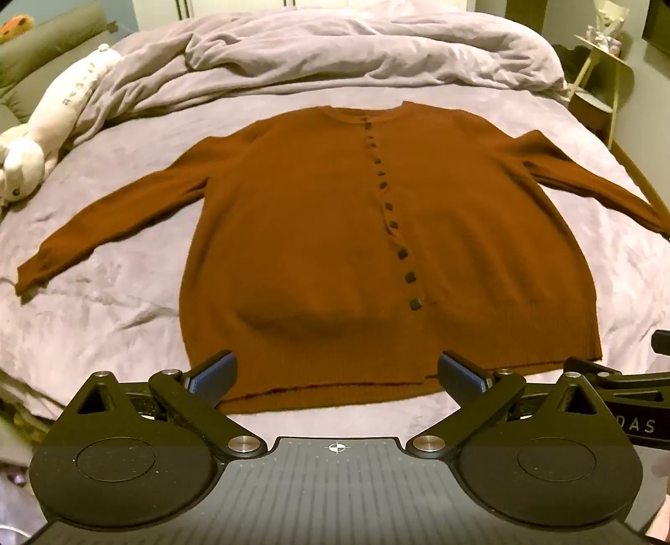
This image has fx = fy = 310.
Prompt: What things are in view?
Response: A cardigan, a bed with a bunched-up cover, a white plush toy, a small side table and black gripper parts are in view.

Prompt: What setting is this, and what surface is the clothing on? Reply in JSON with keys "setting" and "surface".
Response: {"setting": "bedroom", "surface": "bed"}

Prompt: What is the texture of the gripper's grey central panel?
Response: It has fine parallel ridges running along it.

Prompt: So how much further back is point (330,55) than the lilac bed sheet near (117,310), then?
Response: approximately 29.2 cm

